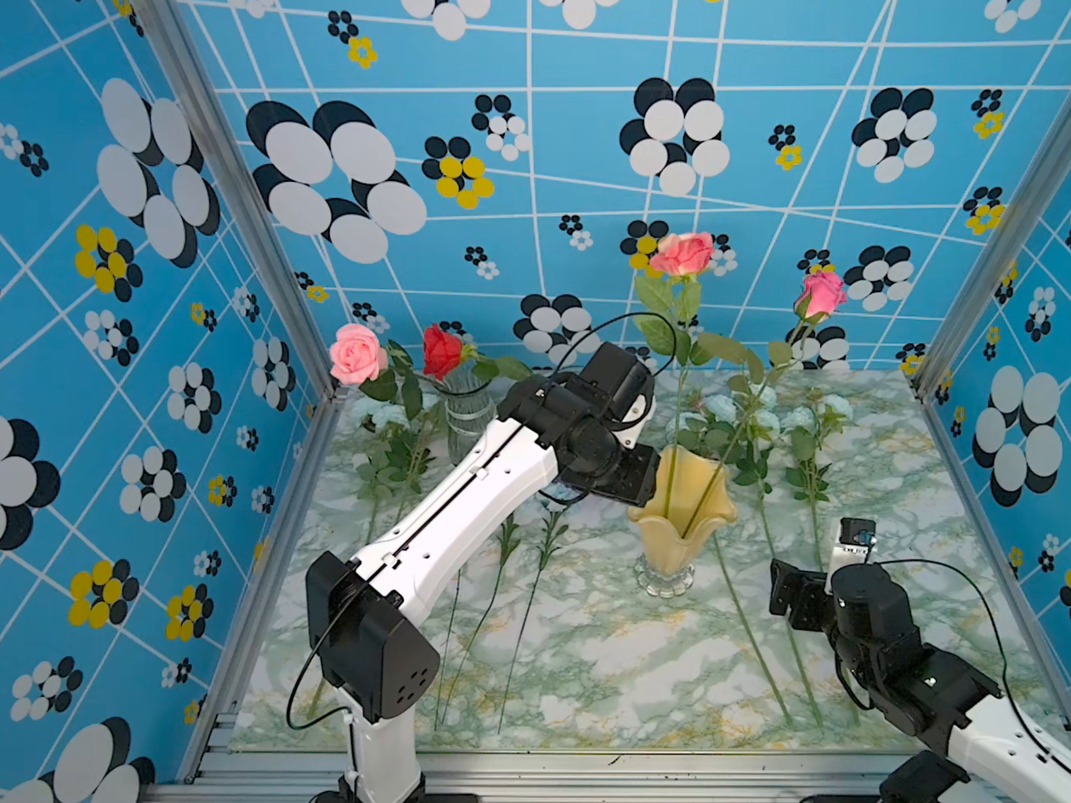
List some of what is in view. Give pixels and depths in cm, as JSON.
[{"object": "red rose stem", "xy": [445, 353], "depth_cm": 85.2}, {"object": "white blue flower stem", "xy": [717, 541], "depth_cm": 100.1}]
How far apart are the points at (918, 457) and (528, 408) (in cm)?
85.7
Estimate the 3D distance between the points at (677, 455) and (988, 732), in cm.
44.4
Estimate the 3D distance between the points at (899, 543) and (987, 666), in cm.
20.6
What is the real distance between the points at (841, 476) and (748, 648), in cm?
36.7
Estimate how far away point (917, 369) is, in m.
1.252
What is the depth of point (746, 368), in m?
0.777
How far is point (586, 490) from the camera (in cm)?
71.9
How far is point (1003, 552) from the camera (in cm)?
104.6
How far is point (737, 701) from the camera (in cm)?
85.1
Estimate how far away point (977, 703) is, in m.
0.556
